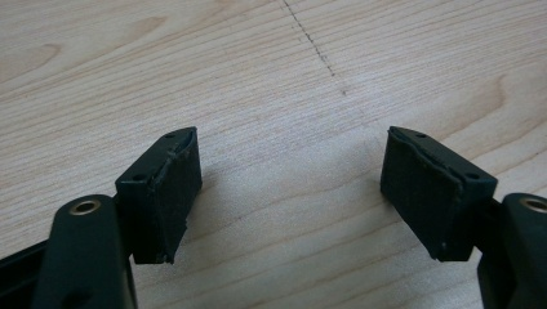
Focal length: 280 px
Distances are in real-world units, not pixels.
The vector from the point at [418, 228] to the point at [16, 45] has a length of seven inches.
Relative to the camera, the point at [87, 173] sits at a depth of four inches.
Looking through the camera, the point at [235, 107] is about five inches away.
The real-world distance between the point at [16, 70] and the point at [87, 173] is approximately three inches.
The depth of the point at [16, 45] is five inches.
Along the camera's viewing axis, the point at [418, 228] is three inches out.
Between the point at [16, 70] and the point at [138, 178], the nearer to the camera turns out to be the point at [138, 178].
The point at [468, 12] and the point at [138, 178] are seven inches apart.
